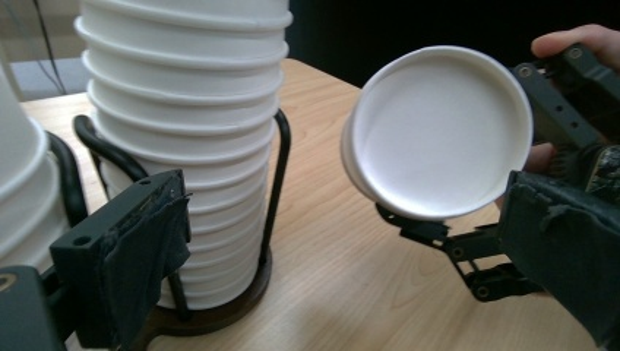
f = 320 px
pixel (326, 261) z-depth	0.26 m
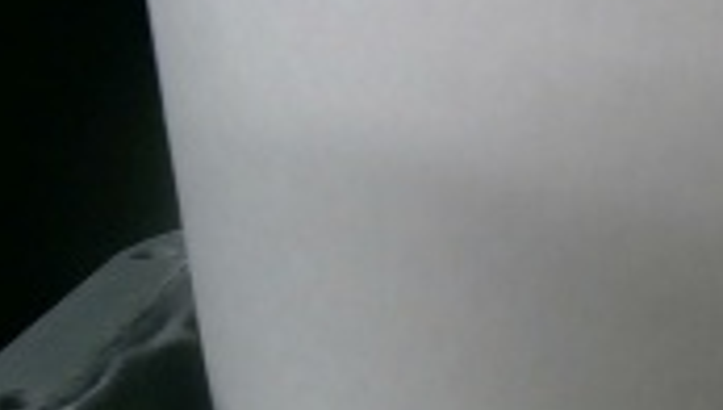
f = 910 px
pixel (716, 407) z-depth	0.05 m
